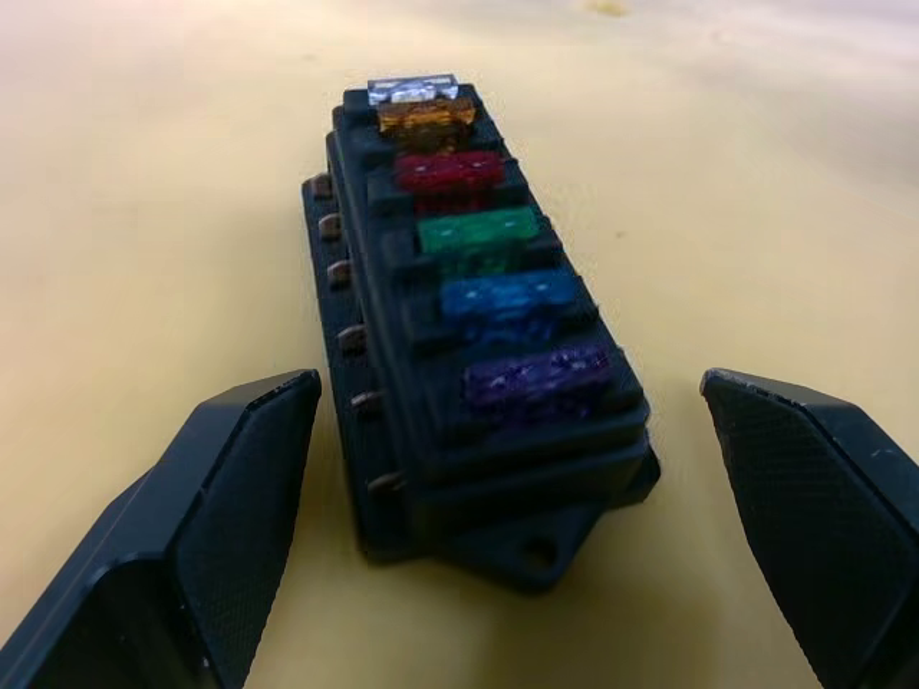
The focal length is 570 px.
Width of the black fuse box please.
About 5.0 cm.
